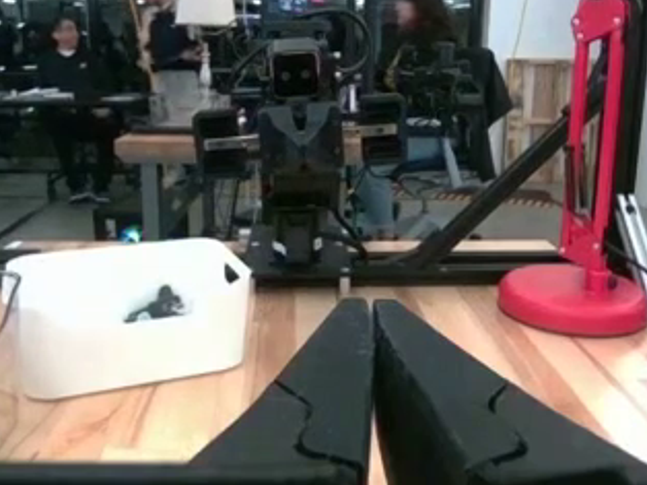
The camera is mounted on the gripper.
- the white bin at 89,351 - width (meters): 0.179
